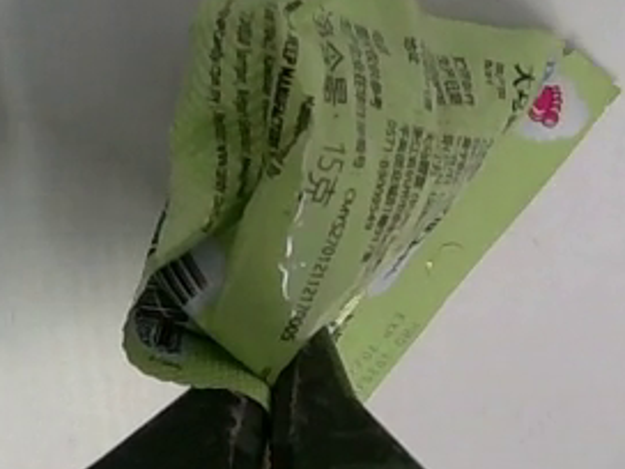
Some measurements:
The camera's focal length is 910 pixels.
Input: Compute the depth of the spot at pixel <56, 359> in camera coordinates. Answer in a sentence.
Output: The spot at pixel <56, 359> appears at a camera distance of 0.159 m.
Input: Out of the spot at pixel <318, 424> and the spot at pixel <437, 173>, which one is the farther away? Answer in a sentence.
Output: Out of the spot at pixel <318, 424> and the spot at pixel <437, 173>, the one further from the camera is the spot at pixel <437, 173>.
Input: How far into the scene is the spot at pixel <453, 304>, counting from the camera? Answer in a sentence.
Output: Seen from the camera, the spot at pixel <453, 304> lies at a depth of 0.186 m.
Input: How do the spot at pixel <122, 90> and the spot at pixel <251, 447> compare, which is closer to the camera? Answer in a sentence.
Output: Looking at the spot at pixel <122, 90> and the spot at pixel <251, 447>, the camera sits closer to the spot at pixel <251, 447>.
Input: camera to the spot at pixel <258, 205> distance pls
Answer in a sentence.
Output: The estimated depth of the spot at pixel <258, 205> from the camera is 0.107 m.
